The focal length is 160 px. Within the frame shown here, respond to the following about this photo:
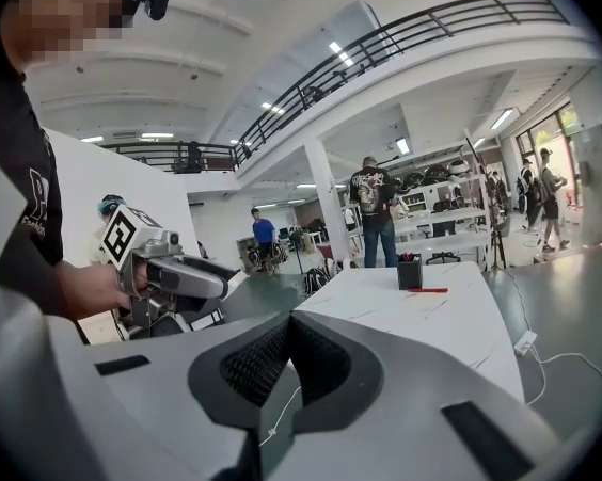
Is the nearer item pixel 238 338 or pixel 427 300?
pixel 238 338

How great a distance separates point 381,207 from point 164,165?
466.1cm

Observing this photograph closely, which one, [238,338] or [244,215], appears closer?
[238,338]

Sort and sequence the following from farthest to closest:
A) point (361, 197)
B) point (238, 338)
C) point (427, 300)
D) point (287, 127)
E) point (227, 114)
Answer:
point (227, 114) > point (287, 127) > point (361, 197) > point (427, 300) > point (238, 338)

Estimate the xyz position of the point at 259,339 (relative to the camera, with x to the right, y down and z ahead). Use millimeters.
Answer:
(-21, 52, 75)

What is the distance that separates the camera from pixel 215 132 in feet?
14.071

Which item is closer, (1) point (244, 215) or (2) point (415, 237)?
(2) point (415, 237)

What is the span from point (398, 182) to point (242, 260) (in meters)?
4.403

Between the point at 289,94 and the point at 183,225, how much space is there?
10.485 feet

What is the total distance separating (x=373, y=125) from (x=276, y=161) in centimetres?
213.8

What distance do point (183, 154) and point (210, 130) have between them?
1.833 meters

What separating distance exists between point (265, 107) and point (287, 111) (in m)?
1.800

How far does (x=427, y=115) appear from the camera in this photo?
2.243 m

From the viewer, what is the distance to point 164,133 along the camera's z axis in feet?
13.009

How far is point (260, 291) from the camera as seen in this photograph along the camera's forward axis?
3188 millimetres

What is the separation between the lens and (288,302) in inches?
96.21

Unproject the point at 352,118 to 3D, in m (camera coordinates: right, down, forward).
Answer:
(0.776, -1.782, 1.972)

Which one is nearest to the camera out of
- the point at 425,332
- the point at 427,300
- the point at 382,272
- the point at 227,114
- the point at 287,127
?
the point at 425,332

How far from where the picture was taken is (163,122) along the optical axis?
11.982ft

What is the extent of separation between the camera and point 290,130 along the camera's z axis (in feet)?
8.172

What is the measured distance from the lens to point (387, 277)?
72.4cm

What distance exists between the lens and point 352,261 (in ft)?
7.611

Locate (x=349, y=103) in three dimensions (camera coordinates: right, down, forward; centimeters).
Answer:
(71.2, -194.7, 183.4)
